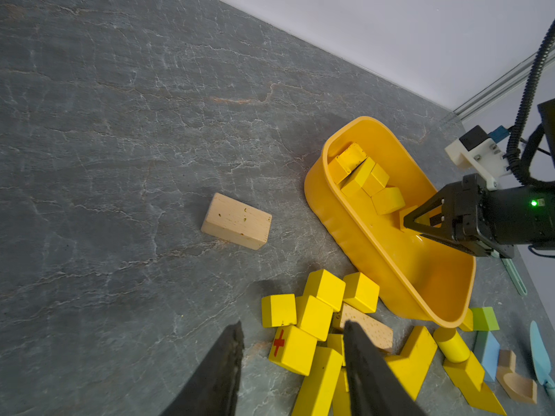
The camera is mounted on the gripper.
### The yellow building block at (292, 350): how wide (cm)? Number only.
3.7

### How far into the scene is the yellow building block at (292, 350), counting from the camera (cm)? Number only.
20.0

